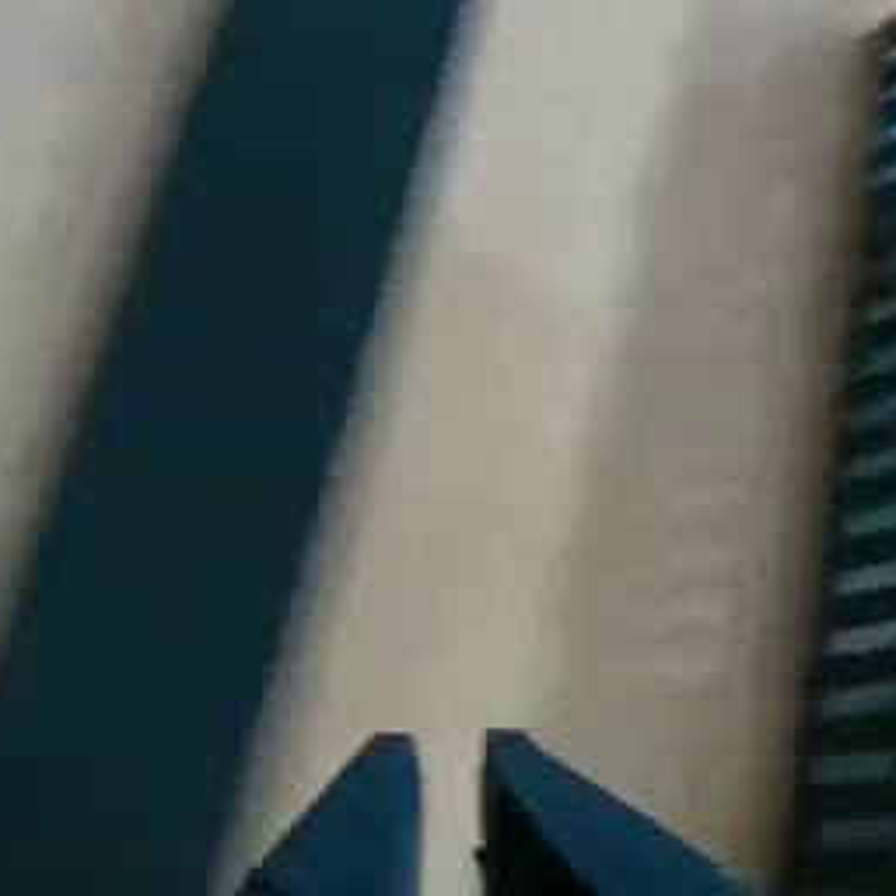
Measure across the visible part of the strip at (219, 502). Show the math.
Real span ≈ 4.2 cm
Endpoints: (69, 449), (310, 534)
Span in the image = sqrt((310 - 69)^2 + (534 - 449)^2) = 256 px
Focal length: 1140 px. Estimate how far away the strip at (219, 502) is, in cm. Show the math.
Depth = focal length * real span / span in the image = 1140 * 4.2 / 256 = 18.7 cm
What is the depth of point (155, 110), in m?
0.19
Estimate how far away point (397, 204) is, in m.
0.21
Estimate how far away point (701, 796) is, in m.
0.23
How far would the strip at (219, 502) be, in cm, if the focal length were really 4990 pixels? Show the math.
Depth = focal length * real span / span in the image = 4990 * 4.2 / 256 = 81.9 cm
